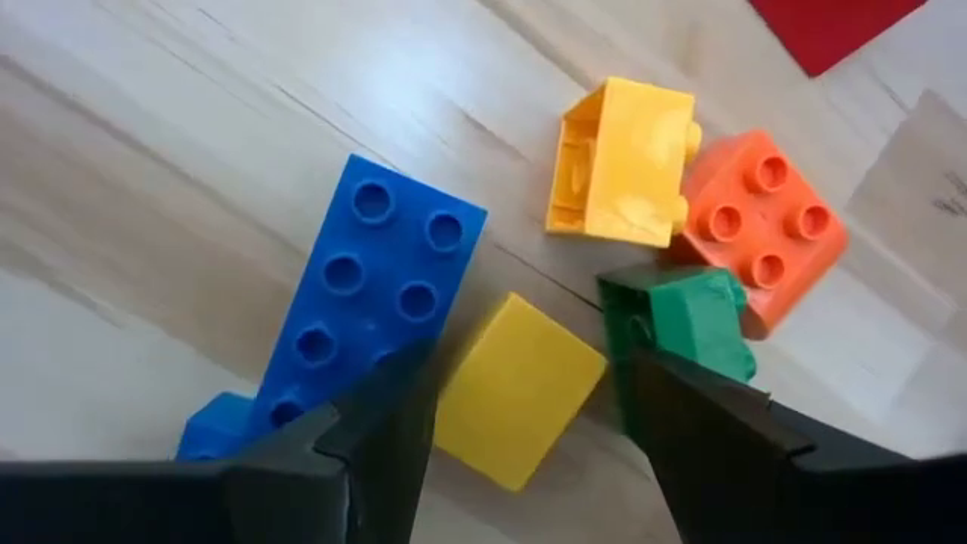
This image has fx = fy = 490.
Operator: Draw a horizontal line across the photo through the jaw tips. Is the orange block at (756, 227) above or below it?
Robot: Above
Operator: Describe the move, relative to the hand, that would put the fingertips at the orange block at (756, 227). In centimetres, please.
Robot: 5.2 to the right, then 2.5 up, then 1.8 forward
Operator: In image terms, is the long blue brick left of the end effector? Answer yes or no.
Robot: Yes
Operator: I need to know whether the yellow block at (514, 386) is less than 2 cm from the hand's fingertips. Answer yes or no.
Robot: Yes
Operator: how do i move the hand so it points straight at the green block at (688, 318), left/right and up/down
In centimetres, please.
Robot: 3.2 to the right, then 1.0 up
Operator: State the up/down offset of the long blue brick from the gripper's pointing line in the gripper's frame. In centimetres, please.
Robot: 1.5 up
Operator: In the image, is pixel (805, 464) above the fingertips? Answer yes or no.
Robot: No
